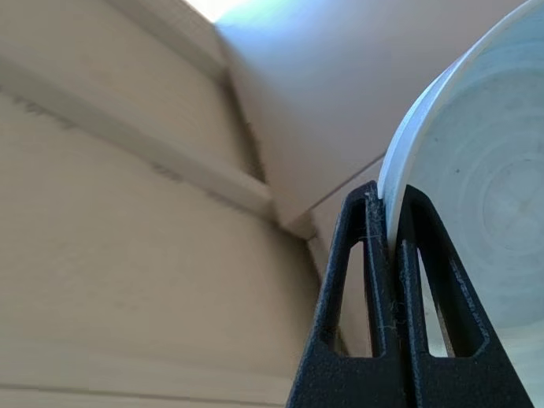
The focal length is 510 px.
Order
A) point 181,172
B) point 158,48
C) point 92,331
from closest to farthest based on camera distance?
point 92,331
point 181,172
point 158,48

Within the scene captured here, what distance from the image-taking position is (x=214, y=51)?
64.3cm

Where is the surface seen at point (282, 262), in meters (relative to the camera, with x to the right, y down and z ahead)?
(0.011, 0.058, 0.507)

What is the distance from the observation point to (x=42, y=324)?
29.0 centimetres

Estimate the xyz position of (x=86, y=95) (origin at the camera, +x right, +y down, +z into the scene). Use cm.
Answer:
(-12.8, -7.5, 38.1)

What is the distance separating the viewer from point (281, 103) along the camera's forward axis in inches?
22.65

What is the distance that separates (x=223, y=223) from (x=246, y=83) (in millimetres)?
239

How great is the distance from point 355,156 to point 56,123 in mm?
252

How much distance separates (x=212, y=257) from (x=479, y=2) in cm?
32.3

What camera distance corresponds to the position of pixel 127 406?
27.5 centimetres

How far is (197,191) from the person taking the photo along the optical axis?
0.460 metres

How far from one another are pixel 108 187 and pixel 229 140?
21.9 cm

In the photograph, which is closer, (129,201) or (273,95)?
(129,201)

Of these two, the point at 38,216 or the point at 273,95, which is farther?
the point at 273,95

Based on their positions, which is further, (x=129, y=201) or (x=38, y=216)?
(x=129, y=201)

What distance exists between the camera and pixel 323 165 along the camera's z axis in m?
0.508

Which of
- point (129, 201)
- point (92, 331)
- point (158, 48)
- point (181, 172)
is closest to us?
point (92, 331)

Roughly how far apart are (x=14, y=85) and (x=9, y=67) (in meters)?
0.012

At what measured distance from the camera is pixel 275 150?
0.565 meters

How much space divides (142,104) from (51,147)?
13.5 cm

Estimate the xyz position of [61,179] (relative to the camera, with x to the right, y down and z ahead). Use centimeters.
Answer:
(-13.1, -1.5, 34.4)

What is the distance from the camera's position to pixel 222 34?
69.5 centimetres

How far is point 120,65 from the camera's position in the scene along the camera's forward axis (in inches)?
19.06
